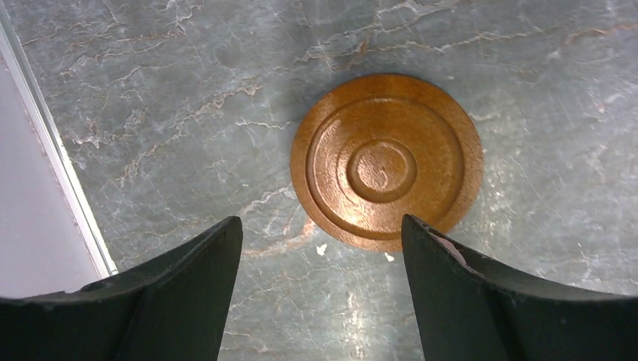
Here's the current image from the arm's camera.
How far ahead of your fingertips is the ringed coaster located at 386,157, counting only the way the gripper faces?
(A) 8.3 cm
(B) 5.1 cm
B
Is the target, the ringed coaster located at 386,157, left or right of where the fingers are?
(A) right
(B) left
A
